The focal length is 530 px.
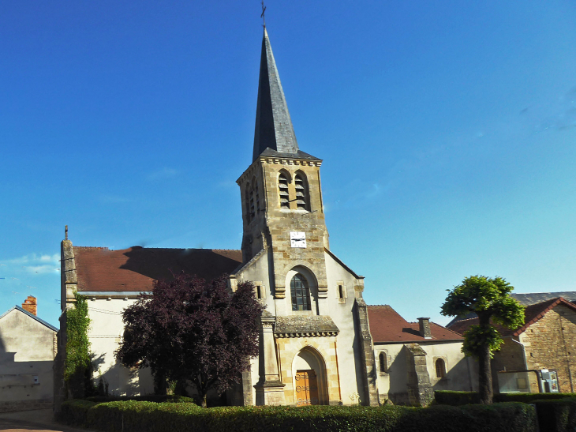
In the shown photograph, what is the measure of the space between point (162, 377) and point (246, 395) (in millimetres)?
4450

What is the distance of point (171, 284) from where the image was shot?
23.5 metres

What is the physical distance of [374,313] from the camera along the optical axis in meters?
34.5

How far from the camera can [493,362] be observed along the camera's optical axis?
1219 inches

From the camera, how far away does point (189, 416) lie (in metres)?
15.7

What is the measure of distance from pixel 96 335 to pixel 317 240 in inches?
488

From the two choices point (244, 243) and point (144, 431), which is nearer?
point (144, 431)

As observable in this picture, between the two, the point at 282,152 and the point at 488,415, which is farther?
the point at 282,152

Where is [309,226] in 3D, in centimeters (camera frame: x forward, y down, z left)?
(2933, 57, -120)

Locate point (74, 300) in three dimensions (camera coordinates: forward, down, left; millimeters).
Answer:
(26484, 4229, 10692)

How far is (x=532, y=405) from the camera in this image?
15906 millimetres

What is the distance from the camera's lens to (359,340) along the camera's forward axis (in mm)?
27578

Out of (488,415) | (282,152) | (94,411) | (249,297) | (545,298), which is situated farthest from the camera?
(545,298)

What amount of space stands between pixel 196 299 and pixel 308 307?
706cm

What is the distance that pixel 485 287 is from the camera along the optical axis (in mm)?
22156

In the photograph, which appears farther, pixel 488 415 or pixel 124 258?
pixel 124 258

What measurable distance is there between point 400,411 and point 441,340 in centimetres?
2017

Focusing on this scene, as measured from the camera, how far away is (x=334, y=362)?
26828 mm

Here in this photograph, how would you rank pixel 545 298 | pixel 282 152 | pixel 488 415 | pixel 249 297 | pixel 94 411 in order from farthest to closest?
pixel 545 298
pixel 282 152
pixel 249 297
pixel 94 411
pixel 488 415

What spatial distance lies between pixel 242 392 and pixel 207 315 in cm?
523

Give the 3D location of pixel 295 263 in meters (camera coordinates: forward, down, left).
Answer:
(28.19, 2.52, -0.40)

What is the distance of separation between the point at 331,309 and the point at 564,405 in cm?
1294

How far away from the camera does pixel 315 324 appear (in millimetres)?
27156
